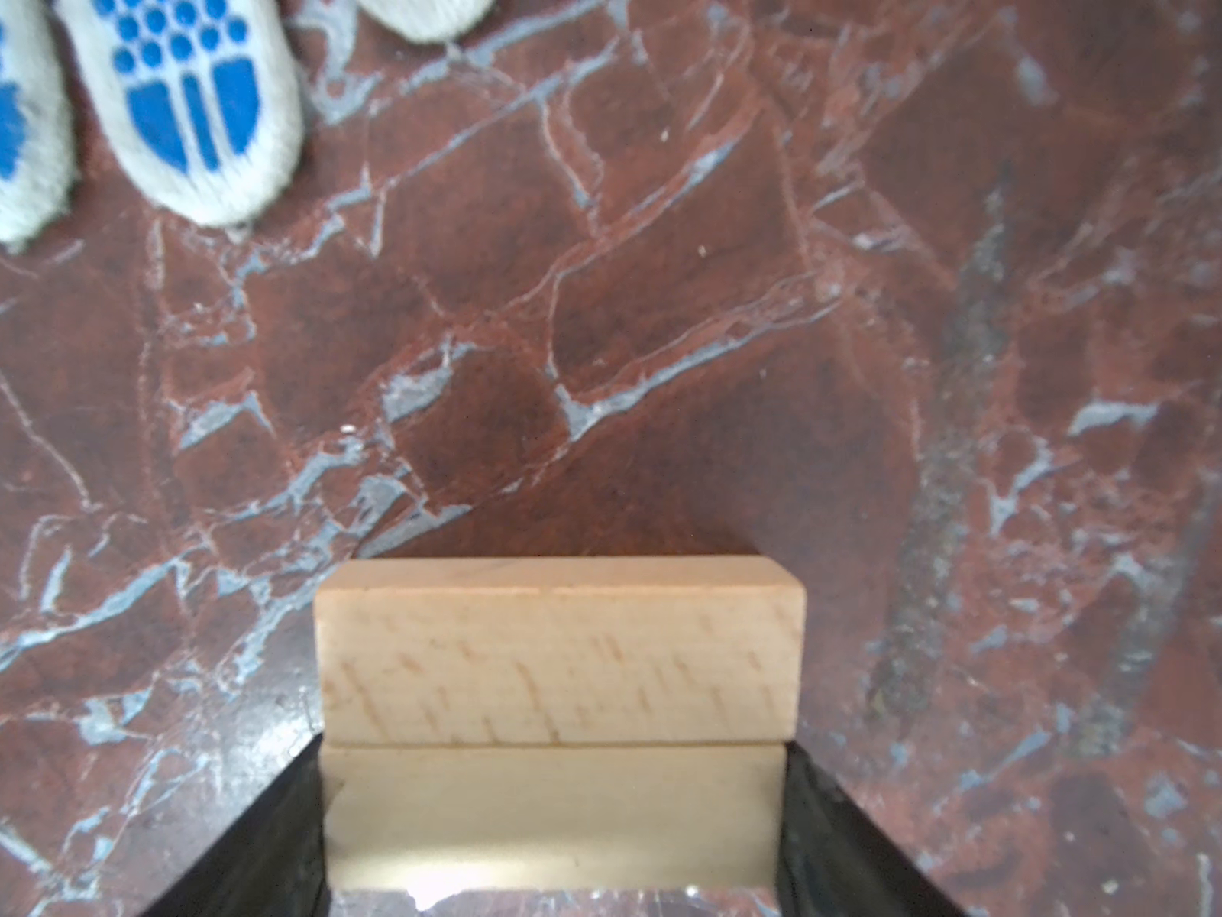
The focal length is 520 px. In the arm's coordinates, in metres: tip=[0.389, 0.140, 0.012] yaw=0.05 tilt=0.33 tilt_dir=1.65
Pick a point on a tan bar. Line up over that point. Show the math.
Tan bar: at (554, 811)
Spot straight below the gripper: (540, 759)
Gap right in the picture ~ 0.002 m
Gap up in the picture ~ 0.002 m
Picture right, in the arm's axes = (cos(yaw), sin(yaw)) = (cos(0.05), sin(0.05)) = (0.999, 0.050)
Picture up, in the arm's axes = (-sin(yaw), cos(yaw)) = (-0.050, 0.999)
Move = gap right * picture right + gap up * picture up = 0.002 * (0.999, 0.050) + 0.002 * (-0.050, 0.999) = (0.002, 0.002) m
New position = tip + move = (0.389, 0.140) + (0.002, 0.002) = (0.391, 0.142) m
Distance to move = sqrt(0.002**2 + 0.002**2) = 0.003 m
Lined up to begin with (within 0.02 m)? 0.003 < 0.02, so yes
